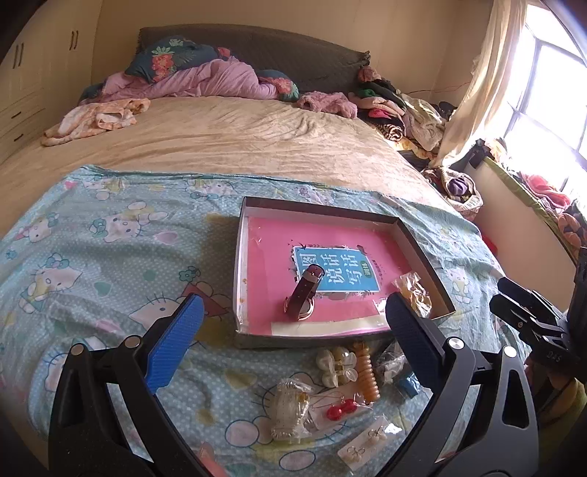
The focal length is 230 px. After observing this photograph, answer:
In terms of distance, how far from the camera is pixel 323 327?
0.245 metres

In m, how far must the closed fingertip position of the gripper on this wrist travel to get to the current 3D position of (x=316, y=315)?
0.142

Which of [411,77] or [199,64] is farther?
[411,77]

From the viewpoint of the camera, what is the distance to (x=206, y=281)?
25.8 centimetres

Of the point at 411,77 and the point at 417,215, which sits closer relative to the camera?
the point at 417,215

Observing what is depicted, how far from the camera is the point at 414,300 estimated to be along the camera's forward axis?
0.286 metres

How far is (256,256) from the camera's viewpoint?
30.6 centimetres

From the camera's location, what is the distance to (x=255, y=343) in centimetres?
19.7

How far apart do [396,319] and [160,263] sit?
272 millimetres

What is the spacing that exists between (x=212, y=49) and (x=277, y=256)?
5.319 feet

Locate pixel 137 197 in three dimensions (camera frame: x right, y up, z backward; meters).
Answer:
(-0.278, 0.065, -0.332)

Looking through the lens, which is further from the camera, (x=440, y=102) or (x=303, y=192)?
(x=440, y=102)

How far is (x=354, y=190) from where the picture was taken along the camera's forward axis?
1.761 feet

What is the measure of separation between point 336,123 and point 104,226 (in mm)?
1178

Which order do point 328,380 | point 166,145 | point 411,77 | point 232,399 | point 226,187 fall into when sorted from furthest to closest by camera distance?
1. point 411,77
2. point 166,145
3. point 226,187
4. point 328,380
5. point 232,399

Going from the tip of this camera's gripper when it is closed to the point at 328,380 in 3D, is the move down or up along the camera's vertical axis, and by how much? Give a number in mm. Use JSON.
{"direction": "down", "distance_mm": 114}

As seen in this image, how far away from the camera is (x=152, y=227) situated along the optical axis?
289mm

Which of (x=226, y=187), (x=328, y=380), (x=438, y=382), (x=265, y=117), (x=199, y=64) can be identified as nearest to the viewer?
(x=438, y=382)

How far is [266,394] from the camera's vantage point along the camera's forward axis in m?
0.178

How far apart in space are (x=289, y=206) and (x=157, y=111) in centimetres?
90.0

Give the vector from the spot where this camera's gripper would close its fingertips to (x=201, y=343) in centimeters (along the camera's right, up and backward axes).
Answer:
(-9.3, -7.6, -6.5)

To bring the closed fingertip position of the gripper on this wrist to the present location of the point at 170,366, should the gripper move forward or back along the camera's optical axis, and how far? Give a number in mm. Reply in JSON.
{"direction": "back", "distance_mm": 63}

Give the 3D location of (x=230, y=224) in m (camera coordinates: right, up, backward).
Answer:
(-0.098, 0.015, -0.343)

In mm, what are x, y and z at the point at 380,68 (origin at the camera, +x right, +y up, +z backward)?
(904, 1704, -1741)

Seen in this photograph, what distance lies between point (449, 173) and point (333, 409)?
181.6 cm

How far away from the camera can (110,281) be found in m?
0.210

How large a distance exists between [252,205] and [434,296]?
1.081 ft
